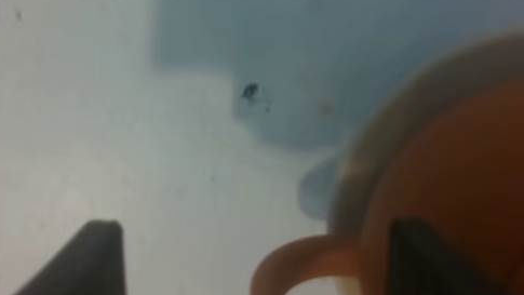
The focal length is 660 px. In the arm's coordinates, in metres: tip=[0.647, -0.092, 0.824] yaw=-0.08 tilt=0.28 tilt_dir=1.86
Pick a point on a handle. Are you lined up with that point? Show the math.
Handle: pixel (301, 260)
Spot straight below the gripper: (258, 159)
Gap right in the picture ~ 0.012 m
Gap up in the picture ~ -0.026 m
Picture right, in the arm's axes = (cos(yaw), sin(yaw)) = (cos(-0.08), sin(-0.08)) = (0.997, -0.080)
Picture up, in the arm's axes = (-sin(yaw), cos(yaw)) = (0.080, 0.997)
Move = gap right * picture right + gap up * picture up = 0.012 * (0.997, -0.080) + (-0.026) * (0.080, 0.997) = (0.010, -0.027) m
Target = tip + move = (0.647, -0.092) + (0.010, -0.027) = (0.657, -0.119) m
Distance to move = sqrt(0.010**2 + (-0.027)**2) = 0.029 m
Lined up (within 0.02 m)? 0.029 >= 0.02, so no
